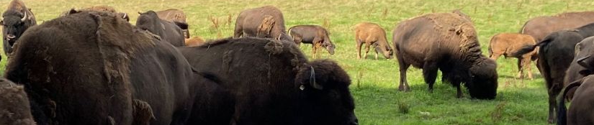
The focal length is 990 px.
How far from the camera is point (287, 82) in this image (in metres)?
9.48

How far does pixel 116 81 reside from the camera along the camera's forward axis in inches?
244

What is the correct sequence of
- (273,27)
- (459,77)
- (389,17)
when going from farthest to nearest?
(389,17), (273,27), (459,77)

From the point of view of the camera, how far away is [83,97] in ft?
19.2

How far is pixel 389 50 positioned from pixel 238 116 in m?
17.5

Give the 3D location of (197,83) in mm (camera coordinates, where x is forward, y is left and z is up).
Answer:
(9095, 915, -195)

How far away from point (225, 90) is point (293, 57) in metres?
0.78

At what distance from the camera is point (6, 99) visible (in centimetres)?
474

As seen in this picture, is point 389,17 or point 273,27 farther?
point 389,17

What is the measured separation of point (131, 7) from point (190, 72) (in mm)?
42529

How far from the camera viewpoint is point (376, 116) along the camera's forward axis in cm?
1439

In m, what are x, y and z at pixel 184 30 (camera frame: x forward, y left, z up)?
(23.67, 2.69, 0.77)

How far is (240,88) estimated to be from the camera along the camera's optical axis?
930 cm

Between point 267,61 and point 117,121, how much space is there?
346 centimetres

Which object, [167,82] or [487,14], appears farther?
[487,14]

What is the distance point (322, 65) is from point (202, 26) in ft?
89.2

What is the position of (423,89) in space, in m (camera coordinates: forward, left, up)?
(18.08, -2.25, -0.48)

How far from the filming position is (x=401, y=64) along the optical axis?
18.3 m

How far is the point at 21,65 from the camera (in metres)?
5.71

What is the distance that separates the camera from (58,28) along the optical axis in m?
6.19

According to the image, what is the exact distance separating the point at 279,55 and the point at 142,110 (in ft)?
10.5

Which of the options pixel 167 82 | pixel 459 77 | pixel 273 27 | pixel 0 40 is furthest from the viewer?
pixel 0 40

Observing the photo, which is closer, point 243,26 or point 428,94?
point 428,94
